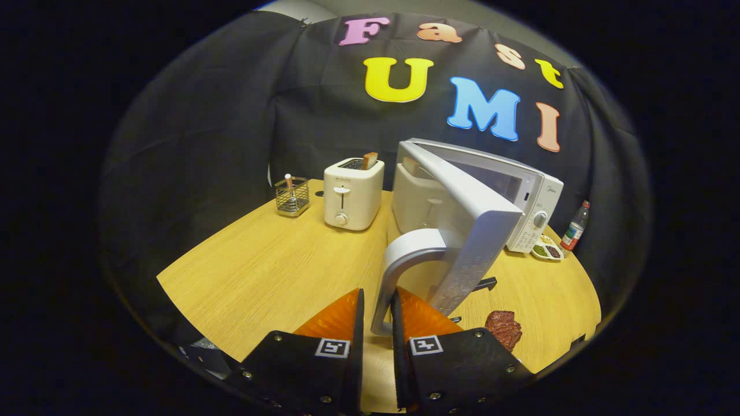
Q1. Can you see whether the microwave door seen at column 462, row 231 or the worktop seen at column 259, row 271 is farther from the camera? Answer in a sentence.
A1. Checking the microwave door seen at column 462, row 231 against the worktop seen at column 259, row 271, the farther from the camera turns out to be the worktop.

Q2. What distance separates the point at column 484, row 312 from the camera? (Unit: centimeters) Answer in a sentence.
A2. The distance from the camera to the point at column 484, row 312 is 25.6 centimeters.

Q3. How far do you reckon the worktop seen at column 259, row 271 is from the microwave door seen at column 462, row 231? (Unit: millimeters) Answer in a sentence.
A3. Measured in 3D, the distance from the worktop seen at column 259, row 271 to the microwave door seen at column 462, row 231 is 362 millimeters.

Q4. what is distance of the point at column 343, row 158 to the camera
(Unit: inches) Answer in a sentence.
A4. From the lens, the point at column 343, row 158 is about 33.1 inches away.

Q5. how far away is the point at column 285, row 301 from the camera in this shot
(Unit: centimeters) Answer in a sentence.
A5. The point at column 285, row 301 appears at a camera distance of 25.3 centimeters.

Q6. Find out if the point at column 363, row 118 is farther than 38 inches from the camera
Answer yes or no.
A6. No.

